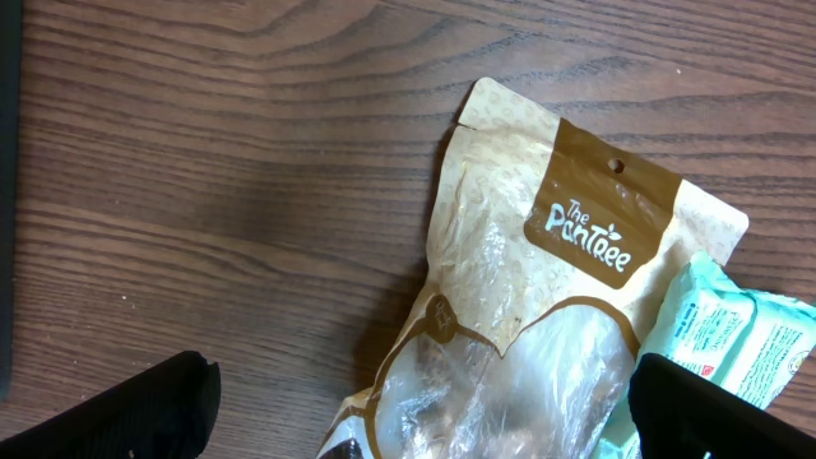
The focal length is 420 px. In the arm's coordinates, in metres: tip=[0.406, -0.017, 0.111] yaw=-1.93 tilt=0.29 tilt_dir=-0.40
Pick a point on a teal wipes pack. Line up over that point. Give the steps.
Teal wipes pack: pixel (732, 332)
Where the gripper would land: (405, 259)
Error right in the image ≈ 0.144 m
Error up in the image ≈ -0.024 m
Image right, in the arm's axes = (cos(yaw), sin(yaw)) = (cos(-1.93), sin(-1.93)) = (-0.352, -0.936)
Image up, in the arm's axes = (-sin(yaw), cos(yaw)) = (0.936, -0.352)
Move = error right × image right + error up × image up = 0.144 × (-0.352, -0.936) + (-0.024) × (0.936, -0.352) = (-0.073, -0.126) m
Goal = tip + move = (0.406, -0.017) + (-0.073, -0.126) = (0.333, -0.143) m
Length of the move = √((-0.073)² + (-0.126)²) = 0.146 m
Lined up before moving (within 0.02 m)? 0.146 ≥ 0.02, so no
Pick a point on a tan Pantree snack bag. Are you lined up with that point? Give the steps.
Tan Pantree snack bag: pixel (570, 227)
Where the gripper would land: (405, 259)
Error right in the image ≈ 0.072 m
Error up in the image ≈ 0.021 m
Image right, in the arm's axes = (cos(yaw), sin(yaw)) = (cos(-1.93), sin(-1.93)) = (-0.352, -0.936)
Image up, in the arm's axes = (-sin(yaw), cos(yaw)) = (0.936, -0.352)
Move = error right × image right + error up × image up = 0.072 × (-0.352, -0.936) + 0.021 × (0.936, -0.352) = (-0.006, -0.075) m
Goal = tip + move = (0.406, -0.017) + (-0.006, -0.075) = (0.400, -0.092) m
Length of the move = √((-0.006)² + (-0.075)²) = 0.075 m
Lined up (within 0.02 m)? 0.075 ≥ 0.02, so no
